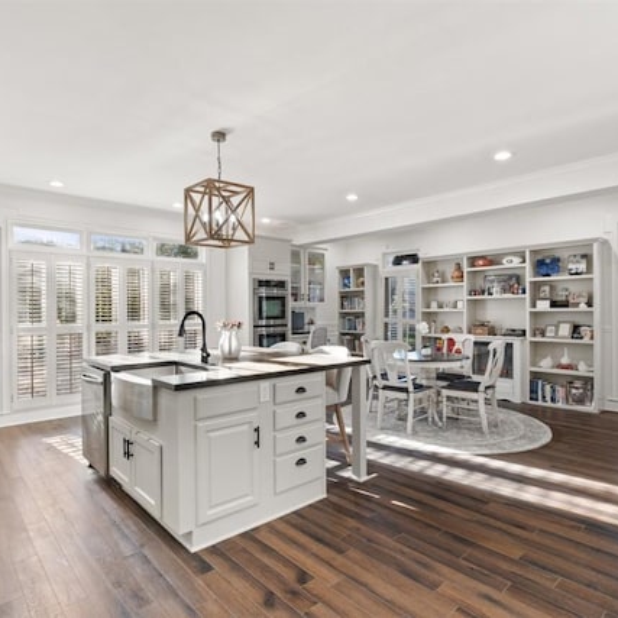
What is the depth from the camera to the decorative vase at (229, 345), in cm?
349.4
